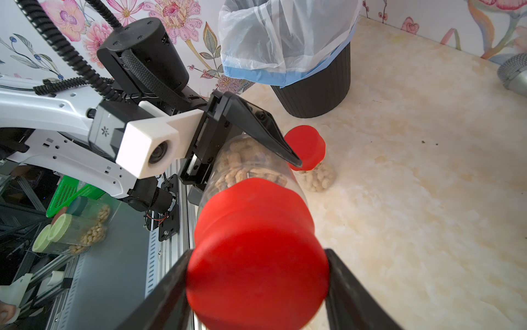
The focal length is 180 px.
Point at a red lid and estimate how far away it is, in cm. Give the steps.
Location: (304, 139)
Endpoints: (302, 125), (310, 170)
Span in pixels = √((310 - 302)² + (170 - 125)²) = 46 px
Real span ≈ 7.2 cm
Distance from the camera = focal length · real span / span in pixels = 180 · 7.2 / 46 = 28.2 cm
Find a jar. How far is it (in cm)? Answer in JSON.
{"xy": [321, 174], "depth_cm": 35.9}
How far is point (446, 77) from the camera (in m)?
0.366
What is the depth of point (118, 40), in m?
0.174
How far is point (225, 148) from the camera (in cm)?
17.4
